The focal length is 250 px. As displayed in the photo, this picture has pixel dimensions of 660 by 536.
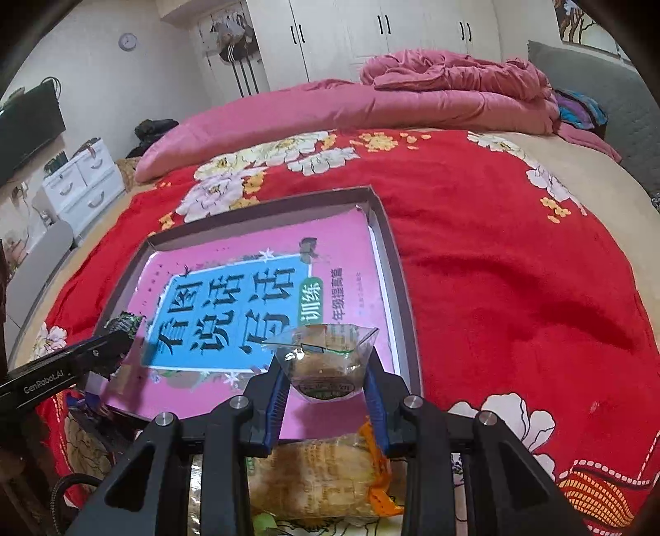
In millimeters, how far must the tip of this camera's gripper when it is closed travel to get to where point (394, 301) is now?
72

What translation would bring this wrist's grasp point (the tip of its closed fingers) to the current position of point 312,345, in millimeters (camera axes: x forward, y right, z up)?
(-25, -7, 13)

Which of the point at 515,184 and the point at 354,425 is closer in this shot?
the point at 354,425

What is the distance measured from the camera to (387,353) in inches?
6.26

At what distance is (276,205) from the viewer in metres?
0.263

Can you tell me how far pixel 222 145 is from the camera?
513 mm

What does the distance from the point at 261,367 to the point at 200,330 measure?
74mm

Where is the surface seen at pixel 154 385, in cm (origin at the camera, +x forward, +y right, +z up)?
(17.0, -14.8, -8.4)

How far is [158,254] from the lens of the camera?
28.7 cm

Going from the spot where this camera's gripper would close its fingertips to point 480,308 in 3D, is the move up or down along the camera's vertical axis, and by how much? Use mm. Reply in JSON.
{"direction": "up", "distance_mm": 22}

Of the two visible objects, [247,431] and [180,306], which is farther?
[180,306]

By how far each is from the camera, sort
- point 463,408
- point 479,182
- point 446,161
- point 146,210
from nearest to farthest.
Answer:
point 463,408, point 479,182, point 446,161, point 146,210

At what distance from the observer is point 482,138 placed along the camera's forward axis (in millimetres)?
338

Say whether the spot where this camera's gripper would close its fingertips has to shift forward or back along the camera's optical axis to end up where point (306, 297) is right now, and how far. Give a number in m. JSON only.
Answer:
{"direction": "forward", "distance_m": 0.074}

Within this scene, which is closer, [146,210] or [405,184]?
[405,184]

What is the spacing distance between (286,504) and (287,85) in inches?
109.19

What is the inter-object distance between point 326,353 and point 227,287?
0.522 feet

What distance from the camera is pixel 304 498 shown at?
8.2 centimetres

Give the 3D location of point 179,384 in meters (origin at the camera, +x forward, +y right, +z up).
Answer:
(0.168, -0.119, -0.077)

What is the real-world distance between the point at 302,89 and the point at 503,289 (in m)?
0.848

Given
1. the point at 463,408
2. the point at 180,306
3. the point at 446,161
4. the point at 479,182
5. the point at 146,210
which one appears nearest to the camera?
the point at 463,408

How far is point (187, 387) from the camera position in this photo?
0.544 ft

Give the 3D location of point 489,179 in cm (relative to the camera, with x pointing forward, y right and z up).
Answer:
(25.5, 20.9, 14.1)

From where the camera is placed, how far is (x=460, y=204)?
0.230 metres

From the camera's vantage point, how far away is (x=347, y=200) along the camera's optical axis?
0.254 meters

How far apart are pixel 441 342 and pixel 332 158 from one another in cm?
30.1
